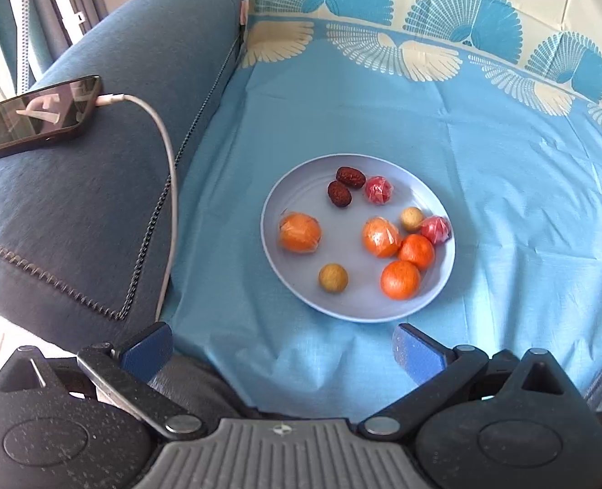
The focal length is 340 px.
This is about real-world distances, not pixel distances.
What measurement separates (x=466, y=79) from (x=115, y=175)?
60.5cm

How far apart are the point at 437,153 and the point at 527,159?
0.167m

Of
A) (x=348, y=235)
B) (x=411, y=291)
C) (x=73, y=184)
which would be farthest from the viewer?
(x=348, y=235)

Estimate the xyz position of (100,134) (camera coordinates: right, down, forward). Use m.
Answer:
(-0.163, -0.091, 0.231)

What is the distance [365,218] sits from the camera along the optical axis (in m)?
0.359

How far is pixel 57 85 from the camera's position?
22.6 centimetres

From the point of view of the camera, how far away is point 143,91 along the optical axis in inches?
11.16

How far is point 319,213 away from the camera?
35.8 centimetres

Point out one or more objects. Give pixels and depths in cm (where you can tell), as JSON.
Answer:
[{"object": "pale lilac plate", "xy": [295, 200], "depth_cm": 35.8}, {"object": "white cable", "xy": [174, 202]}, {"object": "dark phone", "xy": [27, 120], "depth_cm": 20.2}, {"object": "fan-patterned cloth", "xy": [522, 195], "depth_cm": 39.5}]

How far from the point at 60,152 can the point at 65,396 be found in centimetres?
22.5

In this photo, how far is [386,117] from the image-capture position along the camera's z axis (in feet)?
1.508

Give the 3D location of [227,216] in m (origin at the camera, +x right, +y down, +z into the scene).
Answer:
(-0.076, -0.030, 0.346)

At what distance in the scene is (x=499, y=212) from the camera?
37.8 centimetres

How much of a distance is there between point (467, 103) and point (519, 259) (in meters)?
0.300

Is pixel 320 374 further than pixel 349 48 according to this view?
No

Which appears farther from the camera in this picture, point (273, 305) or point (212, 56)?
point (212, 56)

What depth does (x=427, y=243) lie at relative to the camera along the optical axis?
0.319m

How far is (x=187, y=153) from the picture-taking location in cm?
37.7
